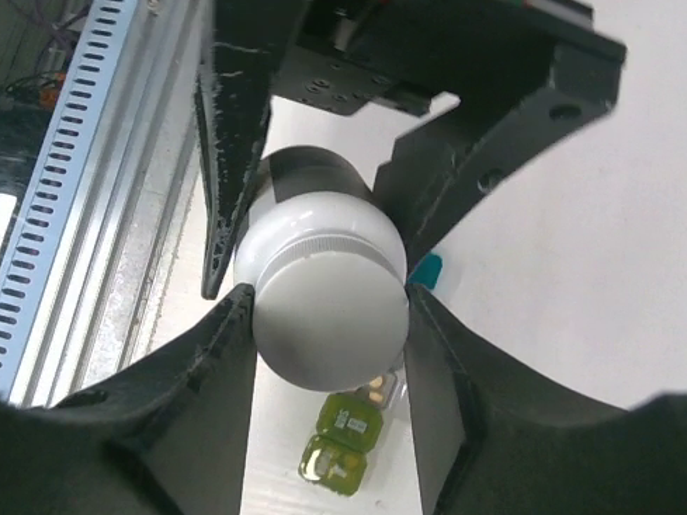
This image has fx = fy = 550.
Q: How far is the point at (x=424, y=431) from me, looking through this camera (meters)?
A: 0.108 meters from the camera.
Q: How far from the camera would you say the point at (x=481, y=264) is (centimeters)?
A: Its depth is about 41.0 centimeters.
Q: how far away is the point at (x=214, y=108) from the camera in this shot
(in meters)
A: Maybe 0.142 meters.
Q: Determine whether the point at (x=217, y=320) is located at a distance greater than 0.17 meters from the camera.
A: no
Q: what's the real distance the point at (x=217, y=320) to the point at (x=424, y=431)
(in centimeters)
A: That's roughly 4.7 centimeters.
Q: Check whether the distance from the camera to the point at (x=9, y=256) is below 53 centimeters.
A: yes
